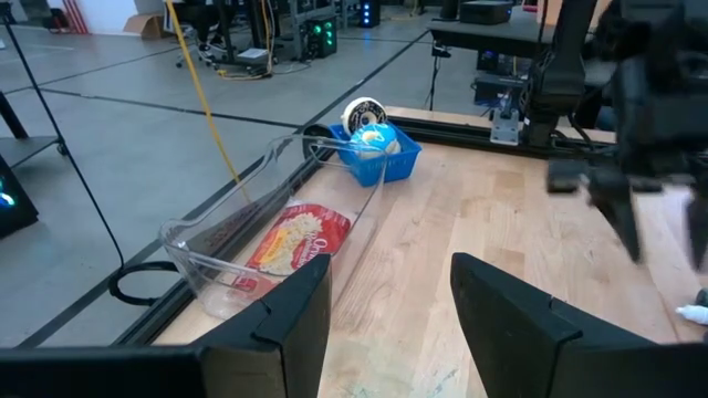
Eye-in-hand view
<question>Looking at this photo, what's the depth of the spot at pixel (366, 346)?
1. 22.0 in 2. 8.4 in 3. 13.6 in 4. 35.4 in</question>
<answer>3</answer>
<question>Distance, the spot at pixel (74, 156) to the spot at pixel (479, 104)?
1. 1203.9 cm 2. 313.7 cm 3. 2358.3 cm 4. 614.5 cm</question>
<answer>2</answer>
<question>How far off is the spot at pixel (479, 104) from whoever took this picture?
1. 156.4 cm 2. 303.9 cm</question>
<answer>2</answer>
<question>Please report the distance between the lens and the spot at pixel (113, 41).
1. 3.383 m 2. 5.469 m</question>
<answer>2</answer>
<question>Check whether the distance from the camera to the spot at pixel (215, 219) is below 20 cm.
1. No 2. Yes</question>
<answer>1</answer>
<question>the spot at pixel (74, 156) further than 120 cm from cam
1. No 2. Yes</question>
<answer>2</answer>
